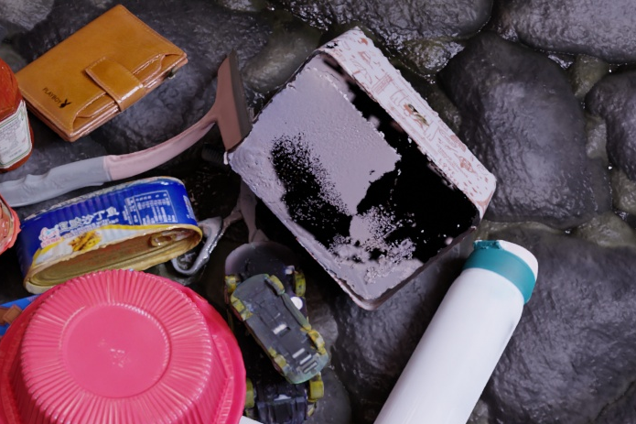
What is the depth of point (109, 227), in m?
0.66
